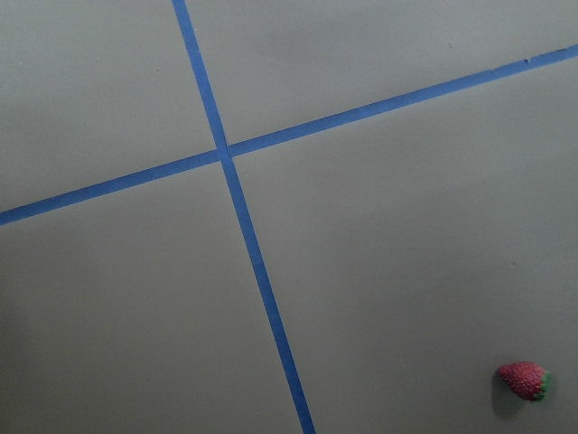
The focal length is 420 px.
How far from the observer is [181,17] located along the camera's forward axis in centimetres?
34.0

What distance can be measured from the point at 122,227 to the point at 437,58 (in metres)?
0.295

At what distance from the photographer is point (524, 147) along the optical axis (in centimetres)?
35.5

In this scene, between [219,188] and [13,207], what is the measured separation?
0.166 metres

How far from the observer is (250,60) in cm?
34.3

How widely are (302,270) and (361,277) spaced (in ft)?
0.162

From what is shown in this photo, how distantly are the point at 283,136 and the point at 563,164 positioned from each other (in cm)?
23.9

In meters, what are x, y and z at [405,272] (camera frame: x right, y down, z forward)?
(0.097, 0.044, 0.352)

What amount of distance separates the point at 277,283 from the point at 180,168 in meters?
0.123

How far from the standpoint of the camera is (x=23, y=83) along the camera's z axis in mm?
335

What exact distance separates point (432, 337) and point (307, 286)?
114 mm

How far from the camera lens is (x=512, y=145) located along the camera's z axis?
354 mm

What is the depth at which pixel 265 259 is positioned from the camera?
1.136ft

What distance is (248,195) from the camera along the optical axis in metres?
0.345

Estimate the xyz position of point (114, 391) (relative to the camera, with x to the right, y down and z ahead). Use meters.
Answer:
(-0.143, 0.141, 0.342)

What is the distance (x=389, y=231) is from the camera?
351mm

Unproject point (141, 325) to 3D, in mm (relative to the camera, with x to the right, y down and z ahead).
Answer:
(-121, 87, 342)

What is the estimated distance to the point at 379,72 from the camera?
13.70 inches
